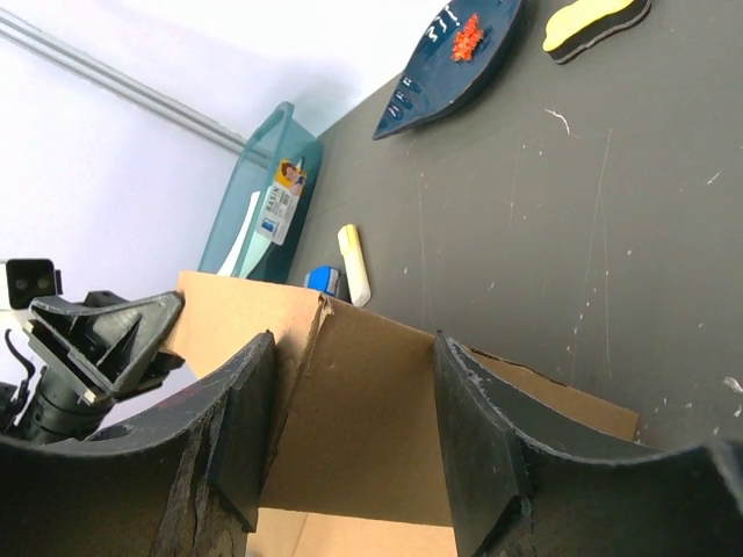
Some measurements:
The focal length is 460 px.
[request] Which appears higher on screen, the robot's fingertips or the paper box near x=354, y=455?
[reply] In the image, the robot's fingertips appear higher than the paper box near x=354, y=455.
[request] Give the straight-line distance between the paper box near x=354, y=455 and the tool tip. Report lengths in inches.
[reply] The paper box is 1.4 inches away.
